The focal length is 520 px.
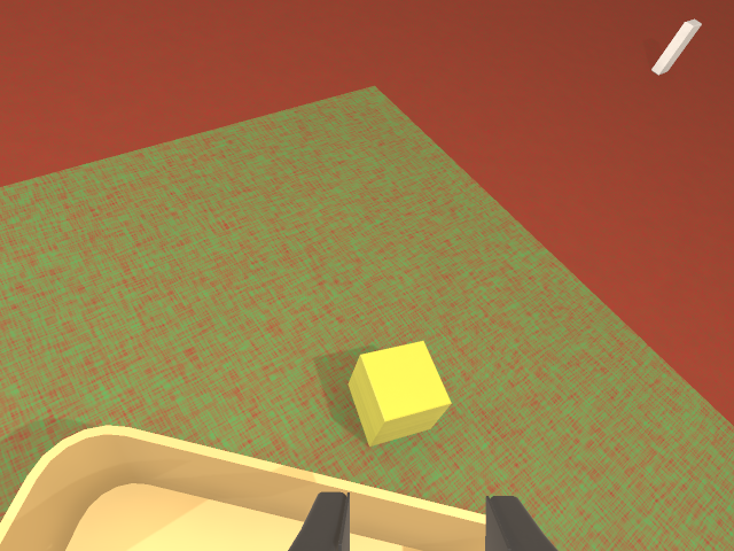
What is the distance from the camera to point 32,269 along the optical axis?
369mm

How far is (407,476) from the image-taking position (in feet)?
1.102

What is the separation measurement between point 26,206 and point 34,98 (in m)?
1.485

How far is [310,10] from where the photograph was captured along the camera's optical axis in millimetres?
2232

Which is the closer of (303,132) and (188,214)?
(188,214)

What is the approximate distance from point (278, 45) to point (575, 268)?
1.380 m

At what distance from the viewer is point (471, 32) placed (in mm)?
2413

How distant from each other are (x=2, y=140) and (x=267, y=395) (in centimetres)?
153.6

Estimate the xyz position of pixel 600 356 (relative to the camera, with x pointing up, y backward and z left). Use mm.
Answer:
(-66, -427, -191)

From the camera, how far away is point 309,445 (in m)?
0.335

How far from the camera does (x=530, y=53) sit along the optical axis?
2410 mm

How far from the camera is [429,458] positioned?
13.63 inches

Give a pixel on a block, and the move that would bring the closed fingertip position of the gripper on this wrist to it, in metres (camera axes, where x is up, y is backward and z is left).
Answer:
(397, 393), offset (0.006, -0.156, -0.003)

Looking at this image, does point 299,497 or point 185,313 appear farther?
point 185,313

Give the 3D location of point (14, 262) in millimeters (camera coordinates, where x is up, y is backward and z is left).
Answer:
(9, -370, 250)

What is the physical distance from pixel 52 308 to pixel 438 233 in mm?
309

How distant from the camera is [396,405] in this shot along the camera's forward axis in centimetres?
31.4

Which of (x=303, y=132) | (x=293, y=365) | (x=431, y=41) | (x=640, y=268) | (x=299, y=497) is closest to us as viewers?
(x=299, y=497)
